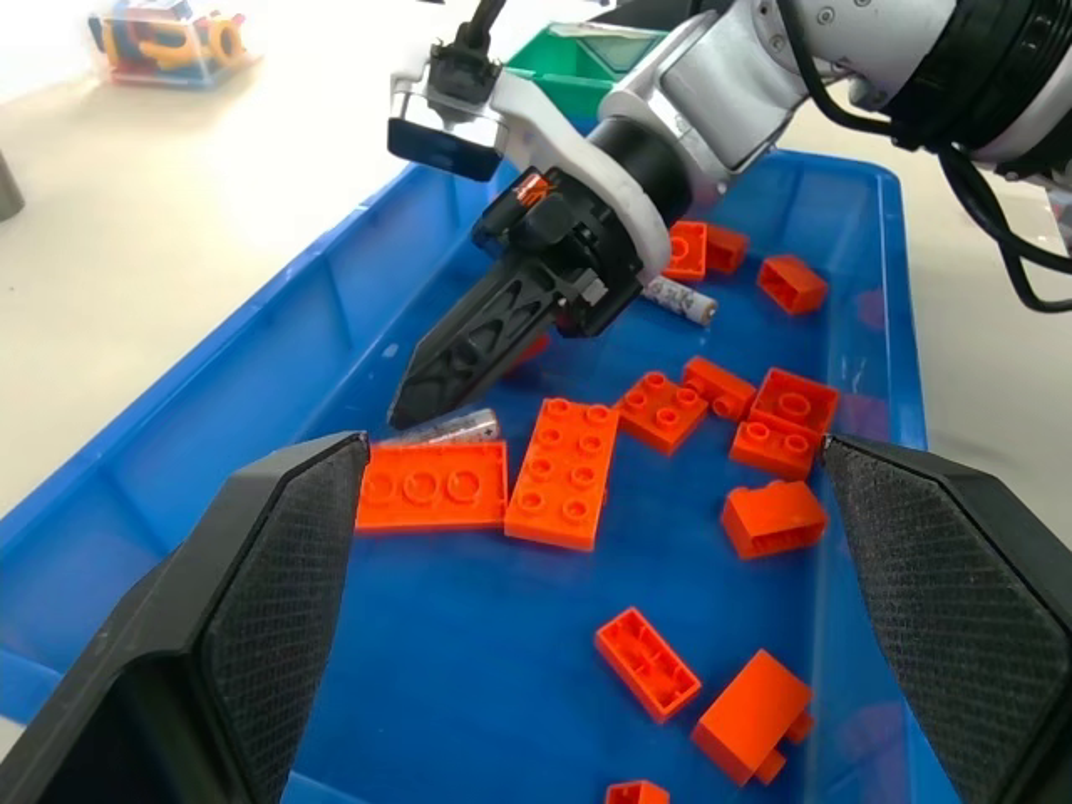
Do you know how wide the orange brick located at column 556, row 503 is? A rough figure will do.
~3 centimetres.
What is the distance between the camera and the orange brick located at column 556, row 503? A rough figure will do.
~22 centimetres.
